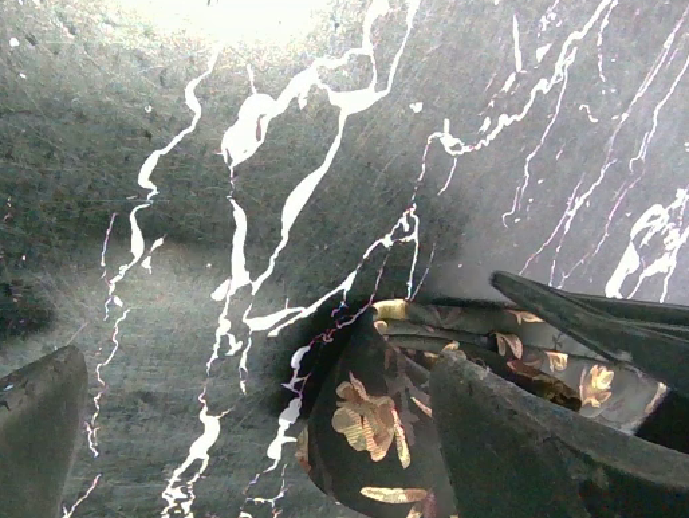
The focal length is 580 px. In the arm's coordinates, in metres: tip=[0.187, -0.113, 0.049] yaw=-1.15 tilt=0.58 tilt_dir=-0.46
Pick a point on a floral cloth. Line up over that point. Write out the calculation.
Floral cloth: at (369, 452)
Where the gripper would land: (203, 296)
Error right in the image: about 0.037 m
Error up in the image: about -0.044 m
Image right, in the arm's axes = (cos(yaw), sin(yaw)) = (cos(-1.15), sin(-1.15)) = (0.408, -0.913)
Image up, in the arm's axes = (-sin(yaw), cos(yaw)) = (0.913, 0.408)
Move = error right * image right + error up * image up = 0.037 * (0.408, -0.913) + (-0.044) * (0.913, 0.408) = (-0.025, -0.052) m
Target = tip + move = (0.187, -0.113) + (-0.025, -0.052) = (0.162, -0.165) m
Length of the move = sqrt((-0.025)^2 + (-0.052)^2) = 0.058 m
Lined up to begin with (within 0.02 m)? 0.058 >= 0.02, so no
